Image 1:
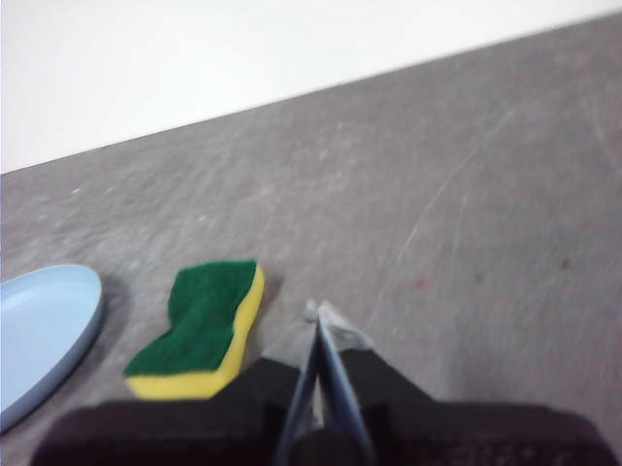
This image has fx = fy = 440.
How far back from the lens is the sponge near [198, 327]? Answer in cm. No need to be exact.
29
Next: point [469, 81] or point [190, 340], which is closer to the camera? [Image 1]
point [190, 340]
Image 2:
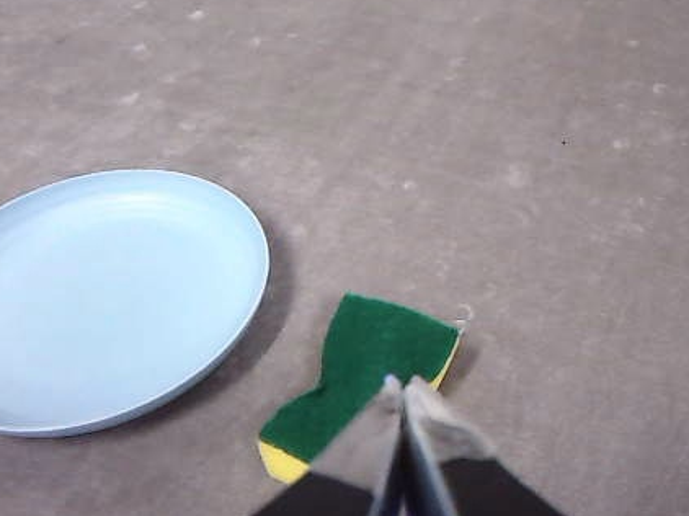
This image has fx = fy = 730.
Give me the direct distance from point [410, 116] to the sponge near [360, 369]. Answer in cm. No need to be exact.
26
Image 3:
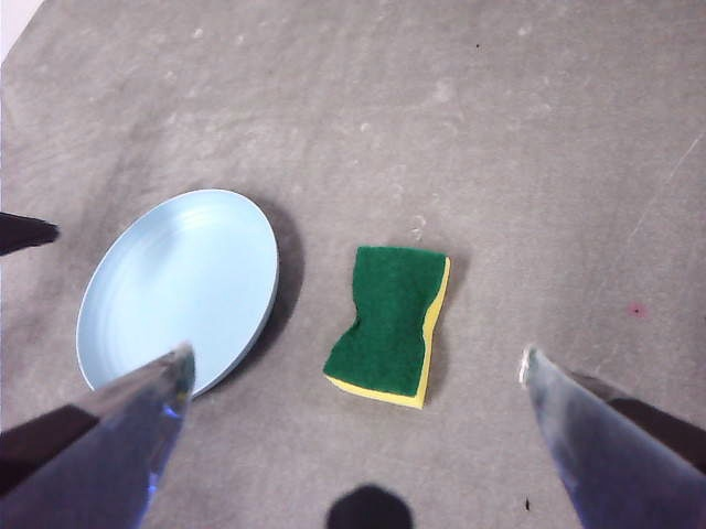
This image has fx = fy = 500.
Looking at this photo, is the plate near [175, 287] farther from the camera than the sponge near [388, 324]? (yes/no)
yes
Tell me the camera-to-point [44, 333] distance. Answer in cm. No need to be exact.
49
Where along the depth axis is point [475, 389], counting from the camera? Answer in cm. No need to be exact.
32
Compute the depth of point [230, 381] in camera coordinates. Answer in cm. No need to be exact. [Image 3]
39
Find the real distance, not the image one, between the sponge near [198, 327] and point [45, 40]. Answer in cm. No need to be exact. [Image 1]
71
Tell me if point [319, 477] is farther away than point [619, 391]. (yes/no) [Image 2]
no
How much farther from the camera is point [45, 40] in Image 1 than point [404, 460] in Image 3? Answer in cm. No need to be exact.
42
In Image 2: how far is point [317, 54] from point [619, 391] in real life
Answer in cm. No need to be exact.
40
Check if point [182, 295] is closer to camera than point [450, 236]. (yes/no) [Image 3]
no
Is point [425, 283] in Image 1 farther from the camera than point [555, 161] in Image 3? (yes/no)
no
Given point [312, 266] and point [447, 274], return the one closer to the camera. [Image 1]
point [447, 274]
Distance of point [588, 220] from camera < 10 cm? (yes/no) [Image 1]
no
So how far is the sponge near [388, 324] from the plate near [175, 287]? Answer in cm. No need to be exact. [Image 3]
22
